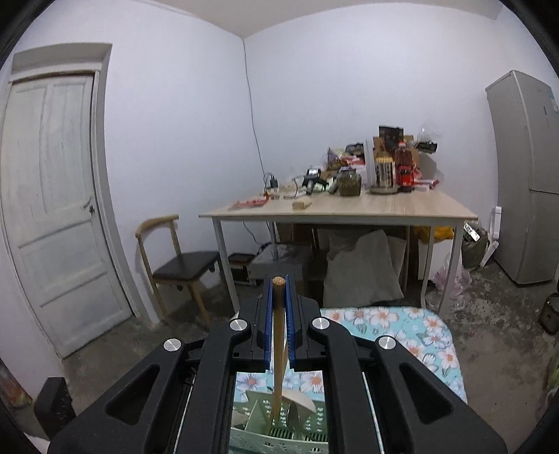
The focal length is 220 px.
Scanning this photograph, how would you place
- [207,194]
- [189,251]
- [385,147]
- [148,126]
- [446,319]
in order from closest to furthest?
[446,319]
[148,126]
[385,147]
[189,251]
[207,194]

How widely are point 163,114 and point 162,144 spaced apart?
0.791ft

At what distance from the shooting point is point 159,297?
1.155 meters

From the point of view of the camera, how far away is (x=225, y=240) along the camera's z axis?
190.5 cm

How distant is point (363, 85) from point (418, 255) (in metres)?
1.590

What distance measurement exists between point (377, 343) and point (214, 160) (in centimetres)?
191.7

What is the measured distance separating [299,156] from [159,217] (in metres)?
1.459

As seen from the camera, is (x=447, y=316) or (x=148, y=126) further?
(x=148, y=126)

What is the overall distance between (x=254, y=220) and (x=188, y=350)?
33.98 inches

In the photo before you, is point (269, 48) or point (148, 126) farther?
point (269, 48)

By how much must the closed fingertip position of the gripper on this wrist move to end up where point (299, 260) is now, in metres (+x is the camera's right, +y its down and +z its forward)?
(0.120, 0.124, 1.018)

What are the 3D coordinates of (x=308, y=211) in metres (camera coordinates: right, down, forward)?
(0.119, -0.075, 0.803)

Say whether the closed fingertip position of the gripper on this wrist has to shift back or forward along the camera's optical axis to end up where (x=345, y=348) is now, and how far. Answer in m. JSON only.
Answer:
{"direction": "back", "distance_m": 0.067}

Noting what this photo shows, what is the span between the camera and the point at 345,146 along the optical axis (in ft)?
6.059

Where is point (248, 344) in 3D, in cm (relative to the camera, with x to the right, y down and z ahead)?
(-1.0, 4.2, 7.1)

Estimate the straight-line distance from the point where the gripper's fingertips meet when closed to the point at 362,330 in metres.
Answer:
0.428

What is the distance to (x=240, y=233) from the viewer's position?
207.4 centimetres

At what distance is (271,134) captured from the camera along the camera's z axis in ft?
7.124

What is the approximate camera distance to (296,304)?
3.70 inches

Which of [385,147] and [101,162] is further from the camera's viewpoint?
[385,147]

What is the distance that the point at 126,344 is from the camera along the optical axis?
101.2 centimetres

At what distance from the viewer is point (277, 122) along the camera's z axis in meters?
2.101

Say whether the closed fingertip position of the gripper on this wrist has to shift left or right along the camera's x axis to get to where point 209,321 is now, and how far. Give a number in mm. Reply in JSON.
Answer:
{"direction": "left", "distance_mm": 402}

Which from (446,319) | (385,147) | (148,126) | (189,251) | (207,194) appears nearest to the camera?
(446,319)

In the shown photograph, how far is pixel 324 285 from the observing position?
119.8 cm

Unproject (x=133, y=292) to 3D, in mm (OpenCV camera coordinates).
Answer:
(-1004, 431, 1218)

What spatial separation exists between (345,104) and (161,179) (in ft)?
5.681
